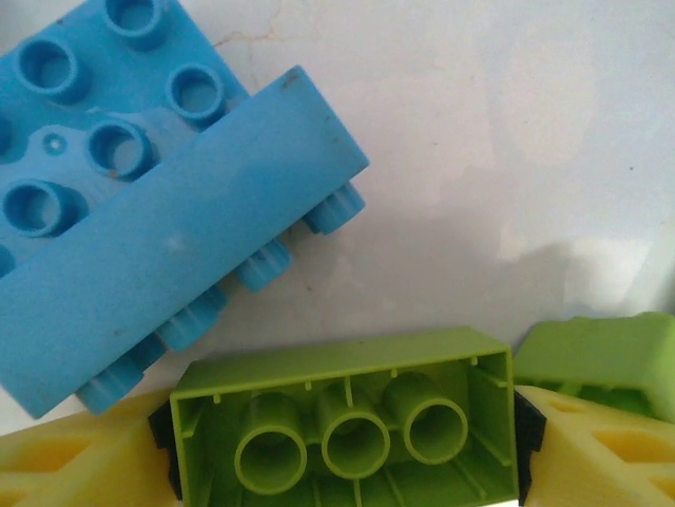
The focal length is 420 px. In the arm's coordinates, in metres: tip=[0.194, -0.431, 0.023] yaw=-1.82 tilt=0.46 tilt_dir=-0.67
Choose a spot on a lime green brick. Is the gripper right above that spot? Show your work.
Lime green brick: at (387, 421)
Spot straight below the gripper: (344, 407)
Gap right in the picture ~ 0.006 m
Gap up in the picture ~ 0.001 m
Picture right, in the arm's axes = (cos(yaw), sin(yaw)) = (cos(-1.82), sin(-1.82)) = (-0.247, -0.969)
Picture up, in the arm's axes = (-sin(yaw), cos(yaw)) = (0.969, -0.247)
Move = gap right * picture right + gap up * picture up = 0.006 * (-0.247, -0.969) + 0.001 * (0.969, -0.247) = (-0.001, -0.006) m
Goal = tip + move = (0.194, -0.431) + (-0.001, -0.006) = (0.193, -0.437) m
Length of the move = sqrt((-0.001)**2 + (-0.006)**2) = 0.006 m
Lined up (within 0.02 m)? 0.006 < 0.02, so yes
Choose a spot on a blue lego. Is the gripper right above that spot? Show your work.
Blue lego: at (153, 182)
Spot straight below the gripper: (344, 407)
Gap right in the picture ~ -0.034 m
Gap up in the picture ~ 0.047 m
Picture right, in the arm's axes = (cos(yaw), sin(yaw)) = (cos(-1.82), sin(-1.82)) = (-0.247, -0.969)
Picture up, in the arm's axes = (-sin(yaw), cos(yaw)) = (0.969, -0.247)
Move = gap right * picture right + gap up * picture up = -0.034 * (-0.247, -0.969) + 0.047 * (0.969, -0.247) = (0.054, 0.021) m
Goal = tip + move = (0.194, -0.431) + (0.054, 0.021) = (0.248, -0.410) m
Length of the move = sqrt(0.054**2 + 0.021**2) = 0.058 m
Lined up (within 0.02 m)? 0.058 >= 0.02, so no
